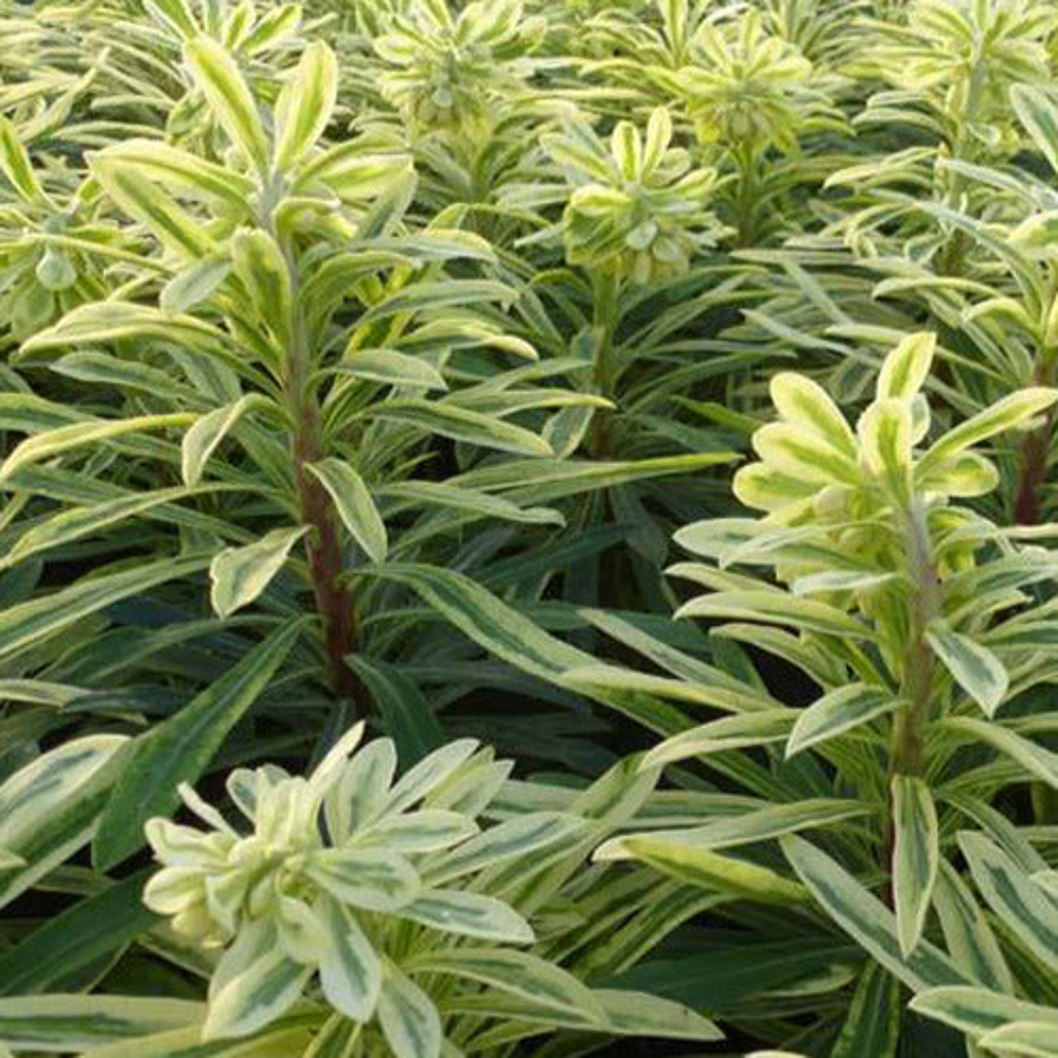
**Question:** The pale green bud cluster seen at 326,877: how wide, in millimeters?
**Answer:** It measures about 112 mm.

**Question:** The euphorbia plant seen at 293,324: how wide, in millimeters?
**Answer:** It measures about 262 mm.

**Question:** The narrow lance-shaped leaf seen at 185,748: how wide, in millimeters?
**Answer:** It measures about 23 mm.

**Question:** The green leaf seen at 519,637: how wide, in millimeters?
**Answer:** It measures about 18 mm.

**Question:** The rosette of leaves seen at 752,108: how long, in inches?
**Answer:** My estimate is 4.3 in.

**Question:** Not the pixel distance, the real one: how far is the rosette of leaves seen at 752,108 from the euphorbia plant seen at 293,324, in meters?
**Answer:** Somewhere around 0.394 m.

